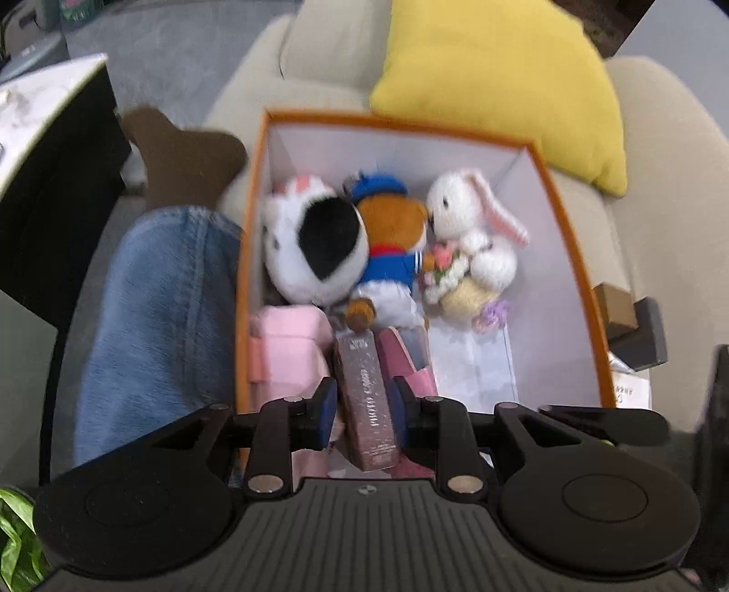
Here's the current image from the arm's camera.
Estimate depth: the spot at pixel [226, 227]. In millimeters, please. The depth is 254mm.
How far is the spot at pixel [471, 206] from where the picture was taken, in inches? 9.4in.
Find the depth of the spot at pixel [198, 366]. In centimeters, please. 17.3cm, roughly.
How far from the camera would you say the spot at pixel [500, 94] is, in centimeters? The depth is 34.5cm.
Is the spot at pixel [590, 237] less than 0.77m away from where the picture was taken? yes
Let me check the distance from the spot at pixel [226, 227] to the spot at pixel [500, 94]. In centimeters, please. The distance is about 36.4cm.
